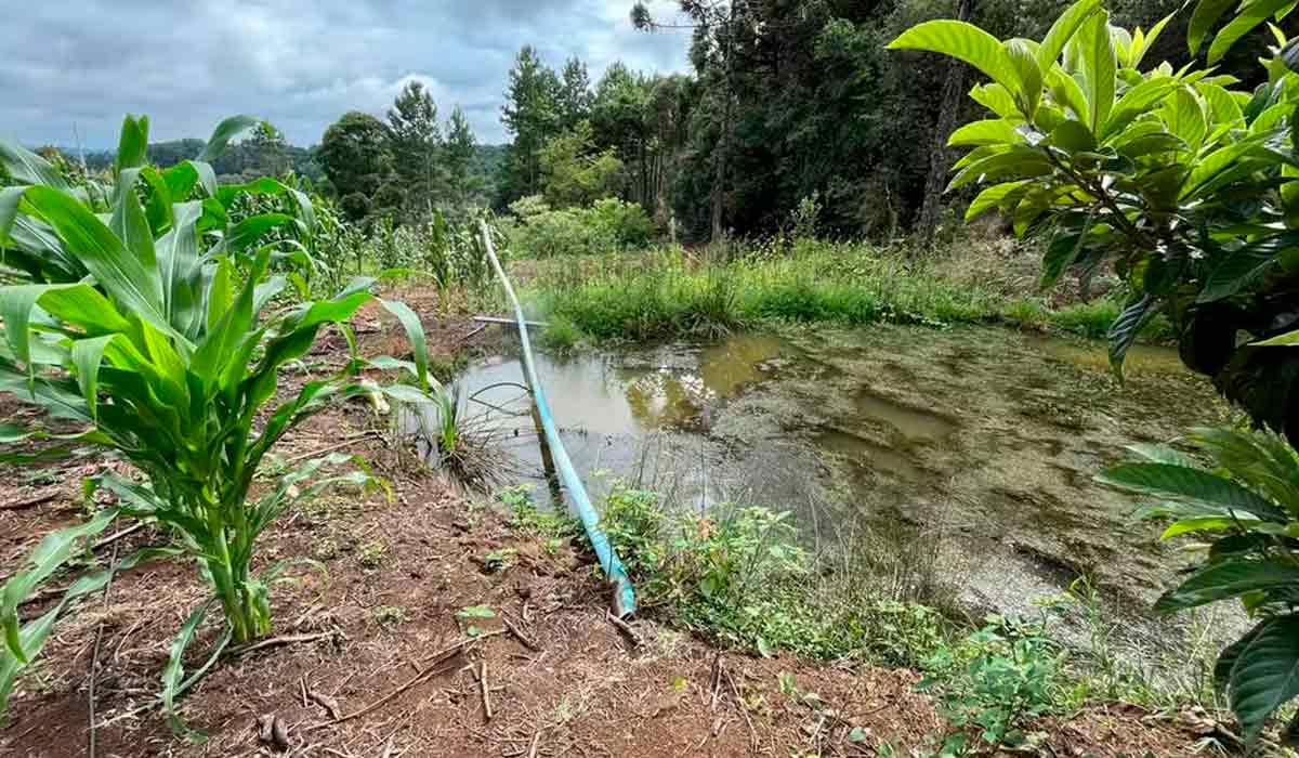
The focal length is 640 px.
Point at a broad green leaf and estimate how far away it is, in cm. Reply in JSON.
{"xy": [1189, 487], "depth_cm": 76.9}
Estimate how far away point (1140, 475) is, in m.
0.781
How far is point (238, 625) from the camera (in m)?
1.123
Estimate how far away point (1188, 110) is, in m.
0.761
